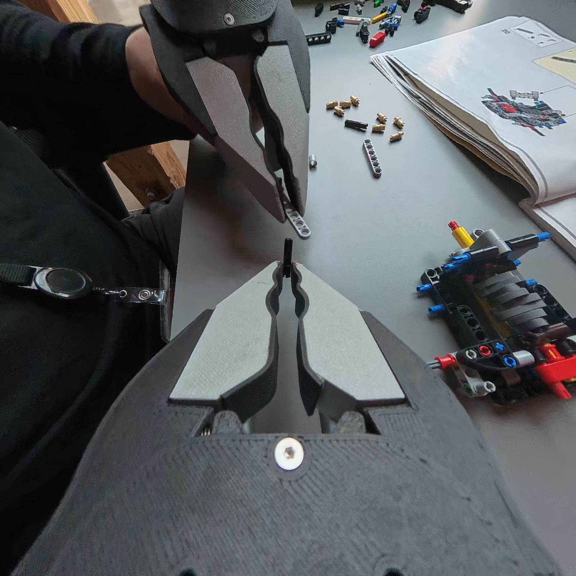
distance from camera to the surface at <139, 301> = 0.20 m
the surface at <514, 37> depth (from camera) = 0.29 m
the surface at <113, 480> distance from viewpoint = 0.05 m
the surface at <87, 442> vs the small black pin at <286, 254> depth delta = 0.03 m
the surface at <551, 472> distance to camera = 0.12 m
